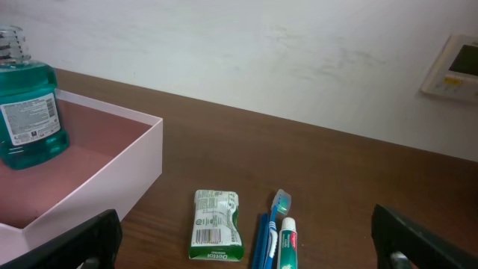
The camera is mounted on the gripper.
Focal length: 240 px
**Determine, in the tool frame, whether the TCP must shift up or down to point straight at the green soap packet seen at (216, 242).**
In gripper coordinates, the vertical direction toward the green soap packet seen at (216, 242) is down.

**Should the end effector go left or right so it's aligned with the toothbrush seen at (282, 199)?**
To grasp the toothbrush seen at (282, 199), the jaws have to slide right.

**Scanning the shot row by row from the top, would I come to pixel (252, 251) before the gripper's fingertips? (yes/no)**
No.

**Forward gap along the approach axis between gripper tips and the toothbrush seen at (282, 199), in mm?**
The axial distance from the jaws to the toothbrush seen at (282, 199) is 203 millimeters.

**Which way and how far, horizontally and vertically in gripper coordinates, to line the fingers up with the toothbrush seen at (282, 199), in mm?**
The alignment correction needed for the toothbrush seen at (282, 199) in the end effector's frame is 63 millimeters right and 155 millimeters down.

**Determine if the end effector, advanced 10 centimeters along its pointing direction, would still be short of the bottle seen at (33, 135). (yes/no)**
yes

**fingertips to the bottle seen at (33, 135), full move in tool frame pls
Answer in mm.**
The hand-frame displacement from the fingertips to the bottle seen at (33, 135) is 265 millimeters left, 60 millimeters down and 209 millimeters forward.

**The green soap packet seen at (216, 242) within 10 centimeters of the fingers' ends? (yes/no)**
no

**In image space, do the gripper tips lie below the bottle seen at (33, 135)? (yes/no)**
Yes.

